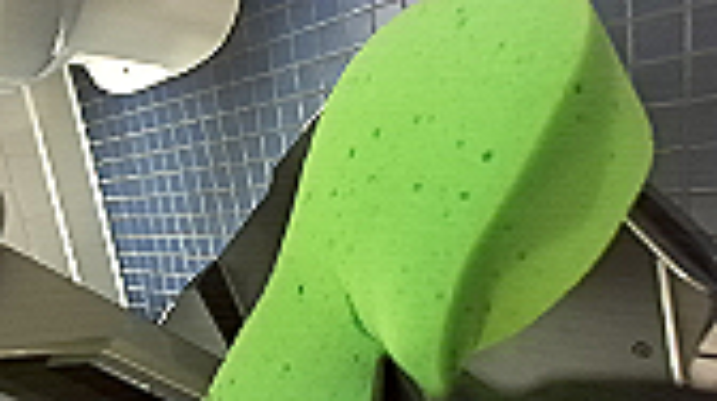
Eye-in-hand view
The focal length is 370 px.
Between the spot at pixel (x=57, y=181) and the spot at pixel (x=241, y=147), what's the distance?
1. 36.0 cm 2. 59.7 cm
2. 59.7 cm
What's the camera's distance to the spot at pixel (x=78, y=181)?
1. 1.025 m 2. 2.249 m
1. 1.025 m
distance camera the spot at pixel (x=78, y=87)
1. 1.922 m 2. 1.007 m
2. 1.007 m
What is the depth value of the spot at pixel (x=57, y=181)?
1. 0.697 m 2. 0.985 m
2. 0.985 m
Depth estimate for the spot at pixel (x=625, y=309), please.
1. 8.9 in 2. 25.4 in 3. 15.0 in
1. 8.9 in
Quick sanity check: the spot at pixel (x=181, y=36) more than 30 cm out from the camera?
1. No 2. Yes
2. Yes
